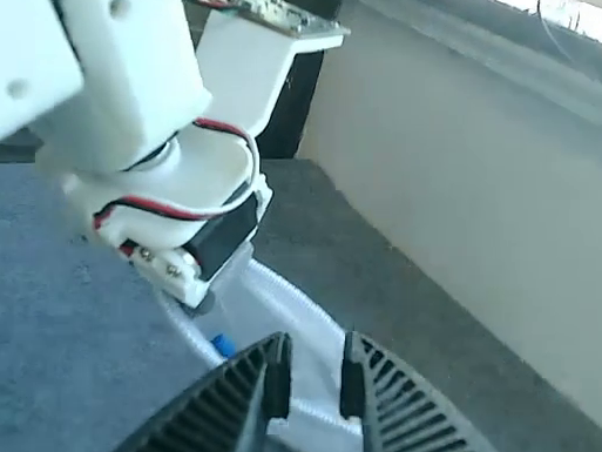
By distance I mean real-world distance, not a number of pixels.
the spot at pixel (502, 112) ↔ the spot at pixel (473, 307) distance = 19.8 cm
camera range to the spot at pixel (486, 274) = 52.2 cm
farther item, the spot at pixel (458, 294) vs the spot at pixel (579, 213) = the spot at pixel (458, 294)
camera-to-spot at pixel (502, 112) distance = 48.2 cm
